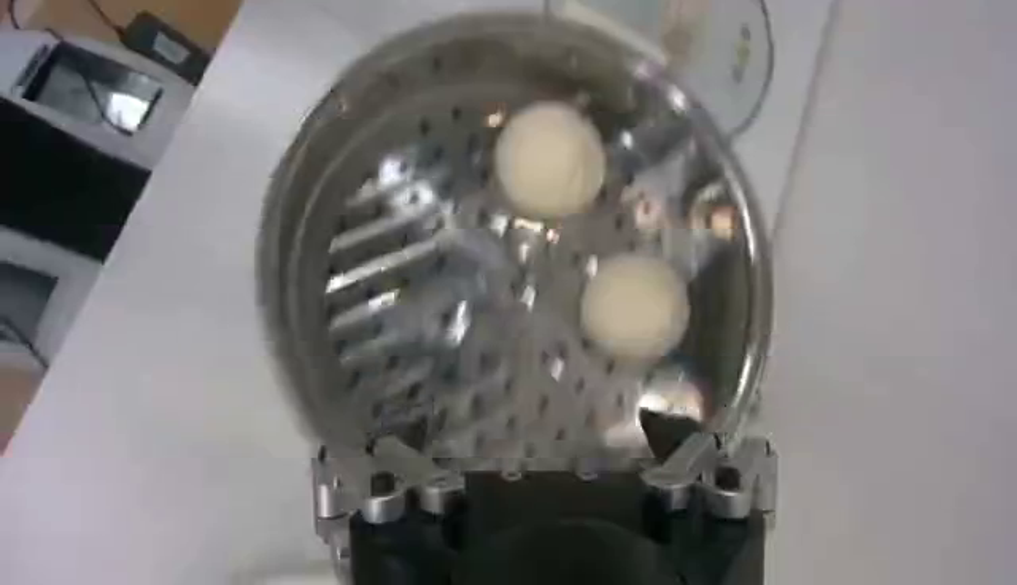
The real-world width of the pale cream steamed bun at (549, 151) is close to 7.3 cm.
